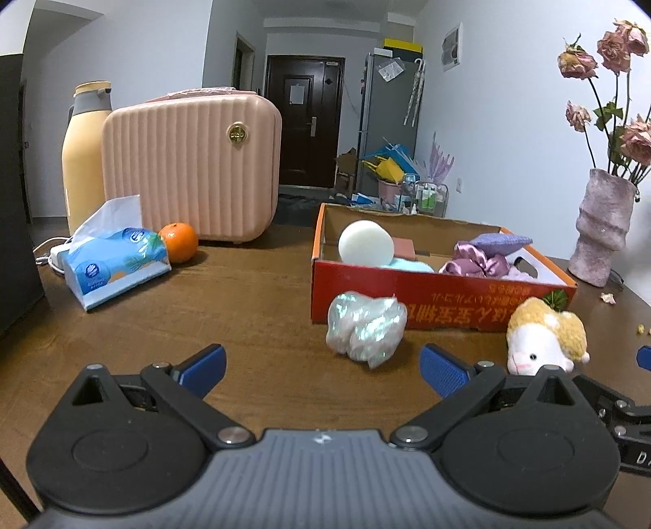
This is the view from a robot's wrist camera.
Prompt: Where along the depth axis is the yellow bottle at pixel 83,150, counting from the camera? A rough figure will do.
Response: 39 cm.

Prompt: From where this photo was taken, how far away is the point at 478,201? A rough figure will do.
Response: 150 cm.

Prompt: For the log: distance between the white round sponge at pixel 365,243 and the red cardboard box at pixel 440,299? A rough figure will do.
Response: 10 cm.

